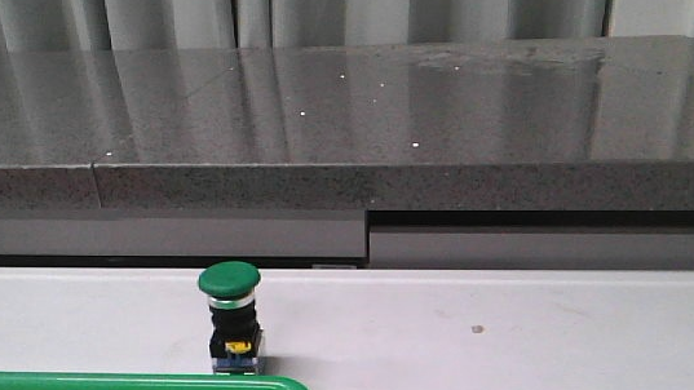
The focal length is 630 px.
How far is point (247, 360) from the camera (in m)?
0.398
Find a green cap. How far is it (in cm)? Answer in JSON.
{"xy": [230, 279], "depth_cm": 39.0}
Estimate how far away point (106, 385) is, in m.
0.383
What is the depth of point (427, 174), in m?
0.500
